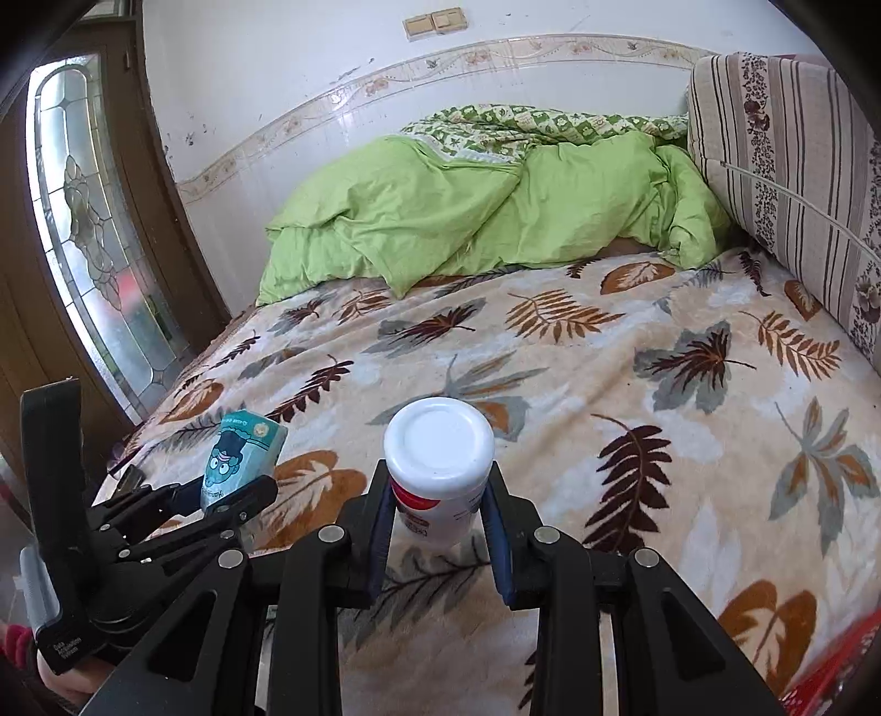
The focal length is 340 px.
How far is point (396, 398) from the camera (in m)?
0.360
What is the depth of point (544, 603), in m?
0.061
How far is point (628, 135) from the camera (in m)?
0.483
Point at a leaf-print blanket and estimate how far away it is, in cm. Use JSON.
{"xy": [699, 416], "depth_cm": 21.9}
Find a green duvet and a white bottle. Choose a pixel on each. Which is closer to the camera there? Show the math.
Green duvet: pixel (475, 190), depth ≈ 56.7 cm
White bottle: pixel (439, 443), depth ≈ 9.6 cm
Compare the depths: 9.6 < 56.7
Answer: white bottle
